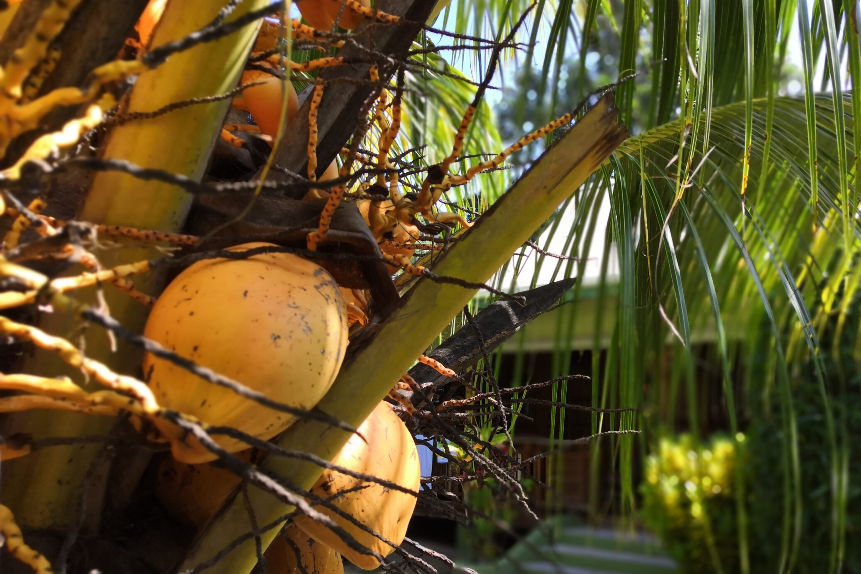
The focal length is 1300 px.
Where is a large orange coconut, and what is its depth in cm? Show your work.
Pixel: (245, 345)
Edges: (158, 426), (326, 271)
Size in the image = √((326 - 158)² + (426 - 271)²) = 229 px
Physical size ≈ 19.0 cm
Depth = focal length · physical size / size in the image = 1300 · 19.0 / 229 = 107.9 cm
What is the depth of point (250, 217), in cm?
114.1
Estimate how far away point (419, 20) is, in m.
1.211
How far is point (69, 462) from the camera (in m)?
1.127
